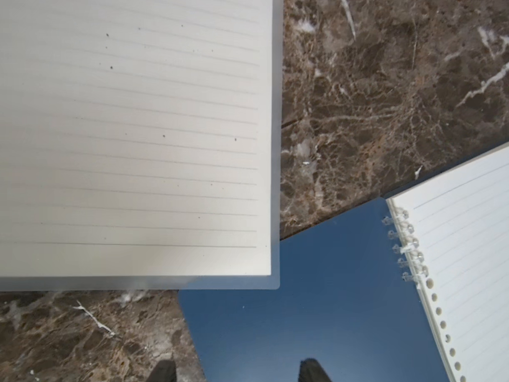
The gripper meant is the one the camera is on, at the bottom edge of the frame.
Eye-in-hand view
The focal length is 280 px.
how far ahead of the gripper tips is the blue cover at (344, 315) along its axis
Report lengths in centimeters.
7.3 cm
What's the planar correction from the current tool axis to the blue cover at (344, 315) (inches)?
Right: 2.7 in and down: 1.9 in
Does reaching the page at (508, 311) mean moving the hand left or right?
Right
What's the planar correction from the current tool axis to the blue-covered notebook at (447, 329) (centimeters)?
Right: 15.0 cm and down: 7.0 cm
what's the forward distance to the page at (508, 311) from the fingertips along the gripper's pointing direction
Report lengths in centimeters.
9.9 cm
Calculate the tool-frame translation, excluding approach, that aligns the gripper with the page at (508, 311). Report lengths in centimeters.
Right: 20.9 cm and down: 7.1 cm
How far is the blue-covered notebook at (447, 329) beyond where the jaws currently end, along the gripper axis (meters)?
0.082 m
